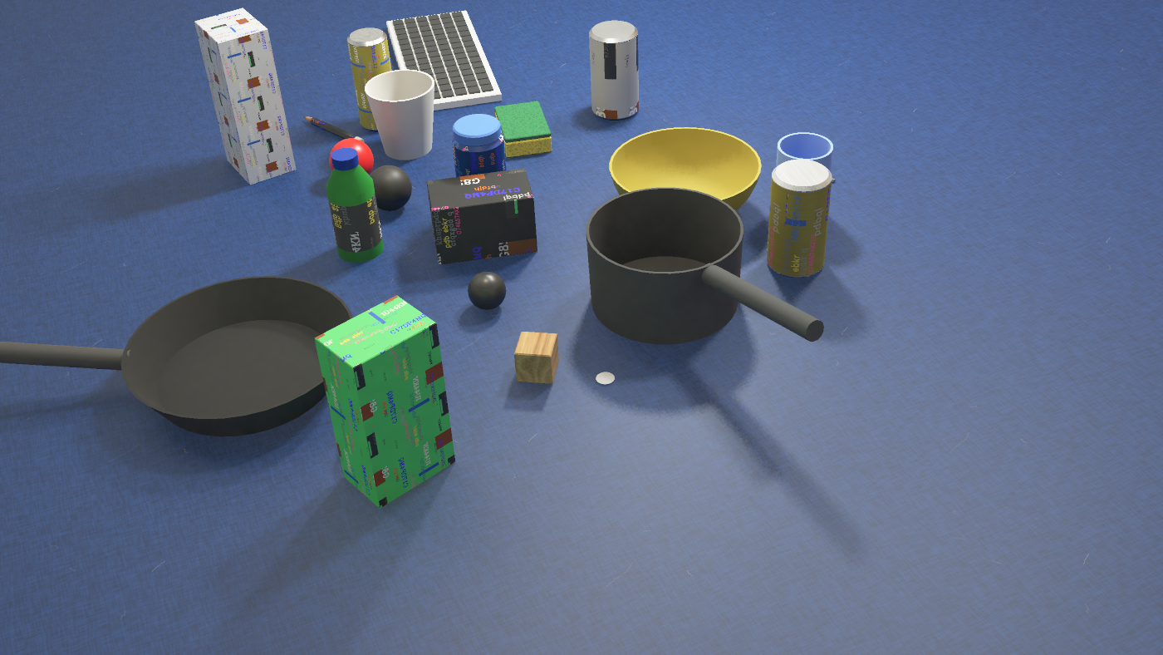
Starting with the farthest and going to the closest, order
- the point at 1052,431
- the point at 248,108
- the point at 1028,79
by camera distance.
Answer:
the point at 1028,79 → the point at 248,108 → the point at 1052,431

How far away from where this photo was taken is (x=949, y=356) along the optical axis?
134.6cm

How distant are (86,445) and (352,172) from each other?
419mm

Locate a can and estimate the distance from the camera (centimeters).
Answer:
[798, 218], 141.4 centimeters

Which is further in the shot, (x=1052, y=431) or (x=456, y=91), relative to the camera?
(x=456, y=91)

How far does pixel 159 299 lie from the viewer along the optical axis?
148.3 cm

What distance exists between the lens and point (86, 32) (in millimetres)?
2084

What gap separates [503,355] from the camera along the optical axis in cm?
137.6

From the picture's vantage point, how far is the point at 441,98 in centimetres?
182.2

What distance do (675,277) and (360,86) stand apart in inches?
25.12

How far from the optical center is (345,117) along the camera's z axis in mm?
1818

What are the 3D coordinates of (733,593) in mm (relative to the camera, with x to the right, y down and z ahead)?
(131, 228, 1104)

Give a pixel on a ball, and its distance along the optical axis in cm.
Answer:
[391, 187], 157.8 cm

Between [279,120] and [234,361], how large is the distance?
0.41m

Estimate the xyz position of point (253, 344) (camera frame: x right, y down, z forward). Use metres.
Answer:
(-0.358, 0.019, 1.402)

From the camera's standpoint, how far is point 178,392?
1342mm

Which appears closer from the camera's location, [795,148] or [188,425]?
[188,425]

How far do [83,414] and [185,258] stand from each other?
285mm

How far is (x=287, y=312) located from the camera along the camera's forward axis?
1433 mm
